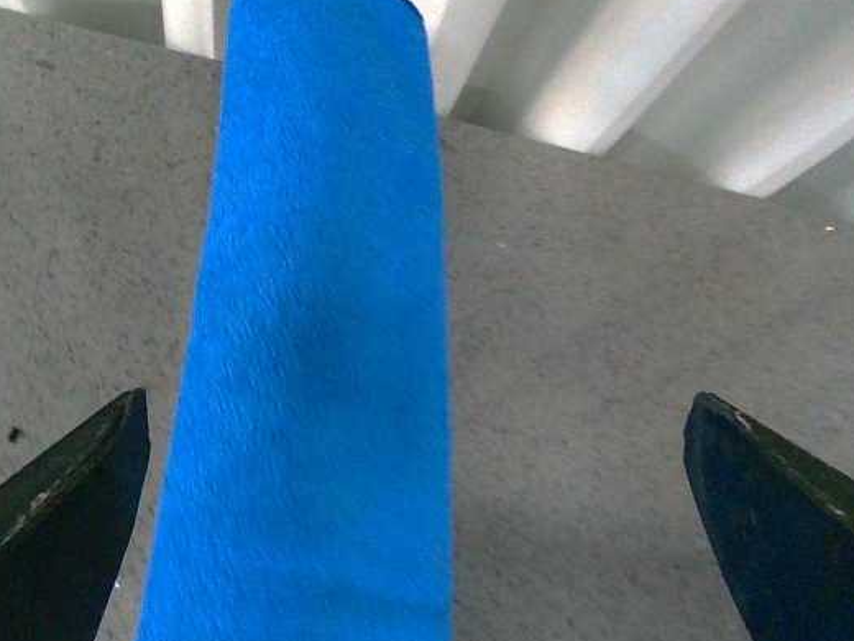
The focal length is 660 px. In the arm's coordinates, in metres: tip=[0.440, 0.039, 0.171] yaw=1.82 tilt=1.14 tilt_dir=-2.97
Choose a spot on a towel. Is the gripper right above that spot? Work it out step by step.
Towel: at (303, 538)
Spot straight below the gripper: (303, 568)
Error right in the picture: about -0.001 m
Error up in the picture: about 0.008 m
Picture right, in the arm's axes = (cos(yaw), sin(yaw)) = (cos(1.82), sin(1.82)) = (-0.247, 0.969)
Picture up, in the arm's axes = (-sin(yaw), cos(yaw)) = (-0.969, -0.247)
Move = error right * picture right + error up * picture up = -0.001 * (-0.247, 0.969) + 0.008 * (-0.969, -0.247) = (-0.008, -0.003) m
Target = tip + move = (0.440, 0.039) + (-0.008, -0.003) = (0.432, 0.036) m
Length of the move = sqrt((-0.008)^2 + (-0.003)^2) = 0.009 m
Lined up (within 0.02 m)? 0.009 < 0.02, so yes
